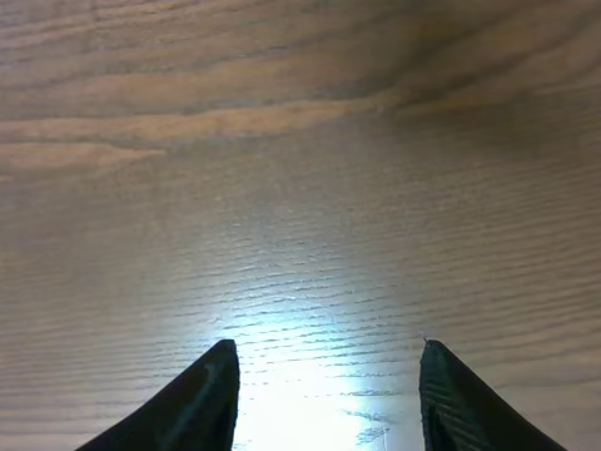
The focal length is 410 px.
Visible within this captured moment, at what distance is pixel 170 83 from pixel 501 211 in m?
0.20

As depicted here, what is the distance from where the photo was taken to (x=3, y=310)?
0.891ft

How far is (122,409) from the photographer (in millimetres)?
264

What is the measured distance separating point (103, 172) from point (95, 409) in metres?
0.15

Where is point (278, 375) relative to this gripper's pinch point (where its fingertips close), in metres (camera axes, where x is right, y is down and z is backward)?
(-0.020, 0.056, -0.152)

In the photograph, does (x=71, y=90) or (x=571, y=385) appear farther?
(x=71, y=90)

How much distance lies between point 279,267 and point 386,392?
9.7cm

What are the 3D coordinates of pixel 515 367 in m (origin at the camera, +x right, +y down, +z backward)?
(0.124, 0.082, -0.225)

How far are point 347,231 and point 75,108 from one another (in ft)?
0.59

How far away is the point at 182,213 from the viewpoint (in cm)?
24.9

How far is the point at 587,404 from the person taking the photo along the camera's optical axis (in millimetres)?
220

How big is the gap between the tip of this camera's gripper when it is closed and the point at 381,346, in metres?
0.15

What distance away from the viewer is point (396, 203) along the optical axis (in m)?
0.23

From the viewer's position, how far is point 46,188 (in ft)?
0.86

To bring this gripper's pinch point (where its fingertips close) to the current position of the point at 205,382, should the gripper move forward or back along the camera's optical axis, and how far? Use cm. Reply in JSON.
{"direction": "back", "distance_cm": 2.0}

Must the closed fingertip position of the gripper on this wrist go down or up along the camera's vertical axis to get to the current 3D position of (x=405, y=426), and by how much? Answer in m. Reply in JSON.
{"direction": "down", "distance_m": 0.085}

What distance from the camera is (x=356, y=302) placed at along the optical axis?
0.24 m

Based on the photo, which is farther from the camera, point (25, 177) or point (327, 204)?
point (25, 177)

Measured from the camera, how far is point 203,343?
253mm

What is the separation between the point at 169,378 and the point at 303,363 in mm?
85

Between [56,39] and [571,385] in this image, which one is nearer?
[571,385]

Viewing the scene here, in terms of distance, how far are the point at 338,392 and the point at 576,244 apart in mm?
161

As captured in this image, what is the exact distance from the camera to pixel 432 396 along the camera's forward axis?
0.08m

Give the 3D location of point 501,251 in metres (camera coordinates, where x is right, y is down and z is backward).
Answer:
(0.114, 0.015, -0.222)

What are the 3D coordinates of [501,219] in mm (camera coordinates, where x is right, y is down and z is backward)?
(114, -3, -221)
